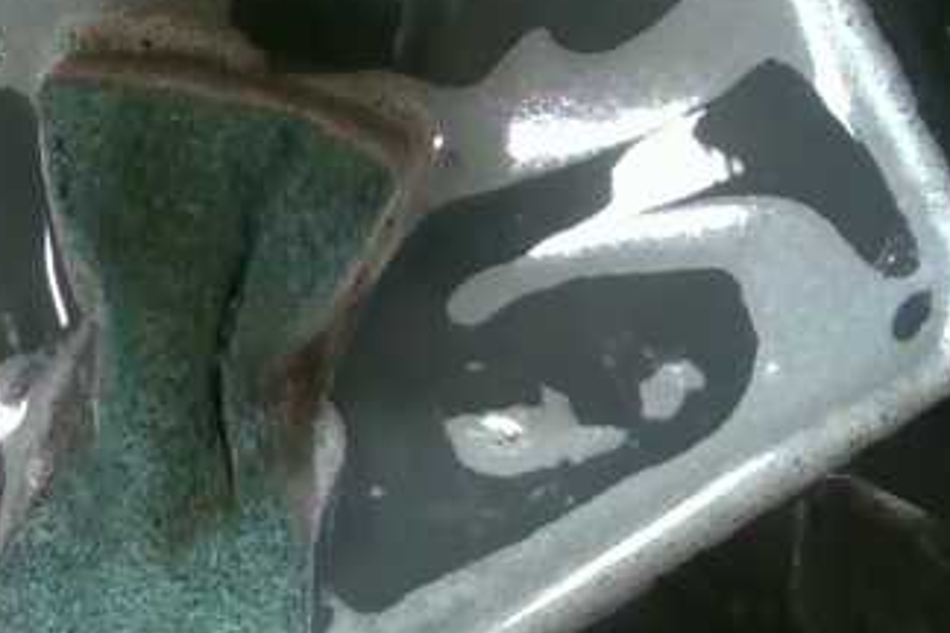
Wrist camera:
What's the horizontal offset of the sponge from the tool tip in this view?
Just about 0.5 inches left.

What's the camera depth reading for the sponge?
The depth is 4.8 inches.

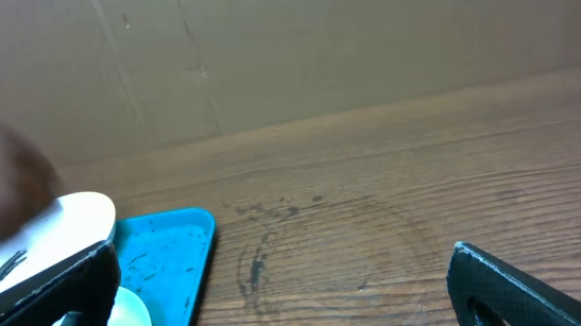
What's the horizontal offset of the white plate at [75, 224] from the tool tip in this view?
Just about 10.6 inches left.

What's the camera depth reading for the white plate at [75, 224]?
The depth is 17.4 inches.

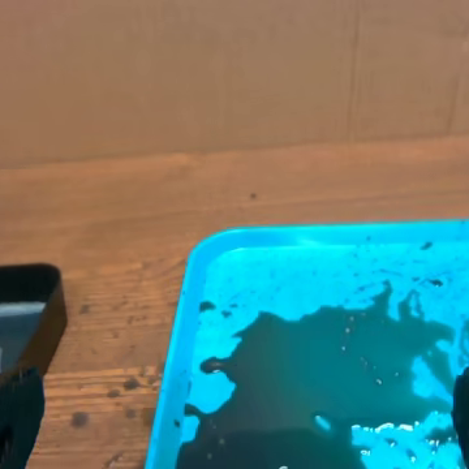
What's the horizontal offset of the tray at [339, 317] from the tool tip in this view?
Just about 2.6 inches right.

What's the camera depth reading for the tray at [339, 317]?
The depth is 12.4 inches.

